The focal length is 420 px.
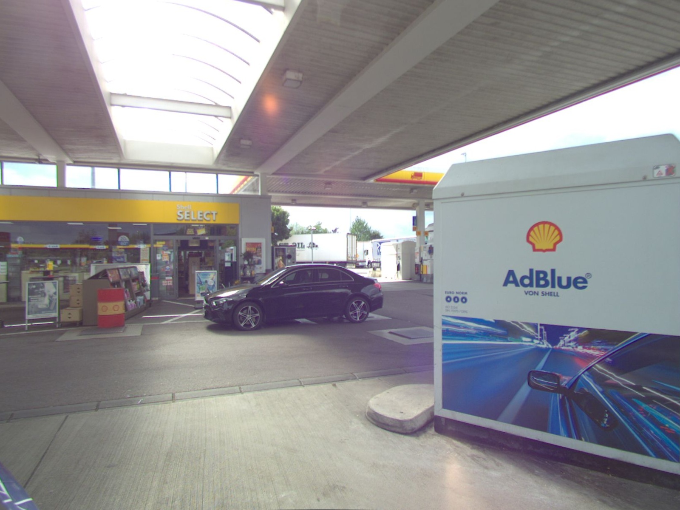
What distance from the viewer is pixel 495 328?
9.61m

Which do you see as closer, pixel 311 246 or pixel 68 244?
pixel 68 244

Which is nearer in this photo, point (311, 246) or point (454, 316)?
point (454, 316)

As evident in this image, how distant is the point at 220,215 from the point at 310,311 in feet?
26.6

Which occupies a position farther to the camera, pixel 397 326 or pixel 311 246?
pixel 311 246

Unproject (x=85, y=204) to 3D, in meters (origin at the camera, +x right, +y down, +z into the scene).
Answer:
(-8.98, -1.74, 14.63)

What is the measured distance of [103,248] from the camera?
2210cm

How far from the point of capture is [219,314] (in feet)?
30.5

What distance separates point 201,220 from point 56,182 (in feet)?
16.4

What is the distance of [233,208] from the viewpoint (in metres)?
16.7

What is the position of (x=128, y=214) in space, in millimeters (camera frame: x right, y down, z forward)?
(-7715, -1426, 15245)

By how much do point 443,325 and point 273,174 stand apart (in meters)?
10.5

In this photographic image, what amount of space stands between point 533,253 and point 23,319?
43.3 feet

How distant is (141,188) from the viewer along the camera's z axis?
15637 mm

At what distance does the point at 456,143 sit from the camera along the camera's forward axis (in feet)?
11.2

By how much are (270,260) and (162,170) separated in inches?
212

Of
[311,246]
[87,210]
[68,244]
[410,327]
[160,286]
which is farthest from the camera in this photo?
[311,246]

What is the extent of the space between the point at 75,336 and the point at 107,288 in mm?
1246

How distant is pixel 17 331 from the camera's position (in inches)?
383

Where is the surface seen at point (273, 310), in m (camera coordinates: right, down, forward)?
(-1.52, 1.23, 9.67)

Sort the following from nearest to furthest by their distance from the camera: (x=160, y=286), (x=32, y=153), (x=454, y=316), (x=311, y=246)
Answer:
(x=454, y=316), (x=32, y=153), (x=160, y=286), (x=311, y=246)

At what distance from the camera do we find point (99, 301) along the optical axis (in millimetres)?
9608

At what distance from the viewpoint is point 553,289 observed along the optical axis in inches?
125
